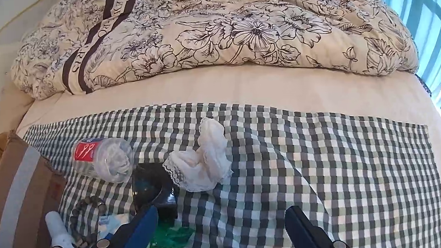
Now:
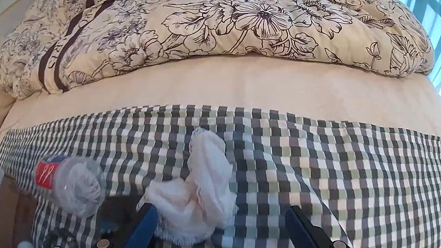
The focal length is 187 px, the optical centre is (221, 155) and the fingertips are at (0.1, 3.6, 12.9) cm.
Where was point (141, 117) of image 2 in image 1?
[162, 112]
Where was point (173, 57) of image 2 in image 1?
[185, 66]
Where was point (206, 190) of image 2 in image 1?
[210, 153]
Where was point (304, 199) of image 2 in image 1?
[280, 164]
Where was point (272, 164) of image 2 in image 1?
[257, 141]
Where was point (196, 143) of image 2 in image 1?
[203, 126]
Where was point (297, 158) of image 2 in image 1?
[276, 138]
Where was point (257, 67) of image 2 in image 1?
[252, 73]
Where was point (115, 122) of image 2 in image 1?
[140, 116]
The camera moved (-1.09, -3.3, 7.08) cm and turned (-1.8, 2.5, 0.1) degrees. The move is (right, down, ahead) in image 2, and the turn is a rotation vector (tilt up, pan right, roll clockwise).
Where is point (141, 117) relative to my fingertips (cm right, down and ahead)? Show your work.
In image 1: (162, 112)
Lens distortion: small
With the camera's turn undone = (162, 112) rotated by (1.8, -2.5, -0.1) degrees = (152, 105)
Disparity in y = 105 - 117 = -12 px
Pixels from centre = 105 - 155 = -50 px
Depth = (focal length * move down - pixels from centre * move ahead) / disparity = (187 * (-3.3) - (-50) * 7.08) / (-12) = (-617.1 - (-354)) / (-12) = -263.1 / (-12) = 21.9 cm
Right of the camera ~ -10.2 cm
Down from the camera ~ -4.9 cm
Offset = (right, down, depth) - fingertips = (-10.2, -4.9, 21.9) - (0.1, 3.6, 12.9) = (-10.3, -8.5, 9.0) cm
Between the fingers? no
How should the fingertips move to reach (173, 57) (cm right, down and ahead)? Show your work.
In image 1: (185, 66)
Lens distortion: too large to triangulate
Depth by eye ~ 27.0 cm
Right of the camera ~ -7.9 cm
Down from the camera ~ -16.2 cm
Offset = (right, down, depth) - fingertips = (-7.9, -16.2, 27.0) - (0.1, 3.6, 12.9) = (-8.0, -19.8, 14.1) cm
Between the fingers? no
